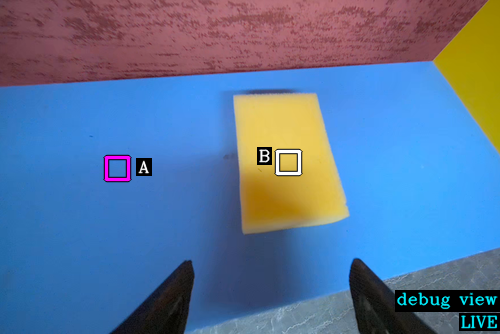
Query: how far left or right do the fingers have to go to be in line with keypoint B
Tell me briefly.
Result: The TCP must translate sideways to align with keypoint B, by 0.014 meters right.
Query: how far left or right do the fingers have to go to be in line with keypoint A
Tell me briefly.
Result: The left/right displacement of keypoint A relative to the tool tip is 0.120 meters left.
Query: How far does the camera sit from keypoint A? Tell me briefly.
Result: In camera coordinates, keypoint A has a depth of 0.153 meters.
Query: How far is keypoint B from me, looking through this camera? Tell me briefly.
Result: Along the camera's viewing axis, keypoint B is 0.141 meters out.
